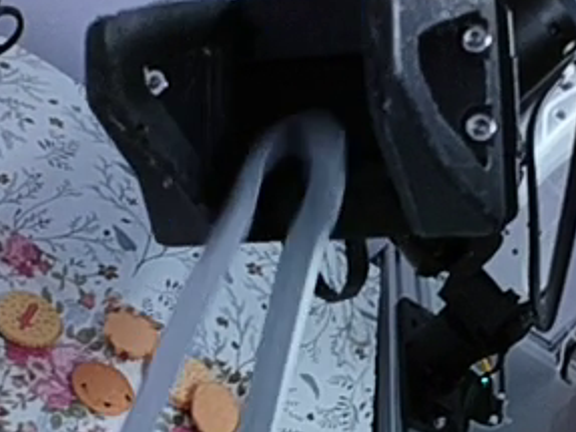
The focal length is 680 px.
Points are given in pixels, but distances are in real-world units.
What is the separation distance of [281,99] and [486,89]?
55mm

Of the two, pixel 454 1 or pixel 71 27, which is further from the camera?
pixel 71 27

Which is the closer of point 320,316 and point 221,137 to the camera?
point 221,137

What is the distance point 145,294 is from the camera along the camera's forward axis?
540 mm

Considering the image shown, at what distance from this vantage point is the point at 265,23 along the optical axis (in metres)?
0.176

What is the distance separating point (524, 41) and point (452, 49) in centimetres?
11.0

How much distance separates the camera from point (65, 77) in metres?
0.743

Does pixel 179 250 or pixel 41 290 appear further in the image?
pixel 179 250

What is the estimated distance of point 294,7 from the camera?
0.175 m

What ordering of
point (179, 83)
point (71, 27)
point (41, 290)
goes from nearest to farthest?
point (179, 83) < point (41, 290) < point (71, 27)

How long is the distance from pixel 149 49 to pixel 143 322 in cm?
38.6

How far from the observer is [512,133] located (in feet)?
0.538

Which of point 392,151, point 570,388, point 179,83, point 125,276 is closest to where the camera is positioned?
point 392,151

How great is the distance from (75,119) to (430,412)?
457 mm

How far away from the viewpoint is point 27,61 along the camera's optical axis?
724mm

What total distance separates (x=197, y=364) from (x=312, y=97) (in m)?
0.345

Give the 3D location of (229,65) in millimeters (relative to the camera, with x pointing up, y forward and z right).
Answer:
(39, 175, -16)

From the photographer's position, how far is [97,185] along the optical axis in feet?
2.031

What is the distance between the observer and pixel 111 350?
46.3 cm

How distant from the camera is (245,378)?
1.647 ft

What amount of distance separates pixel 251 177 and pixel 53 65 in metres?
0.701

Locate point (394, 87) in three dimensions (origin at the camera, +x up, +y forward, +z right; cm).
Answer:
(2.1, 10.7, 1.7)

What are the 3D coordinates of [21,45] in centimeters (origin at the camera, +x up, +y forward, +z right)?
(21.2, 78.4, -32.7)
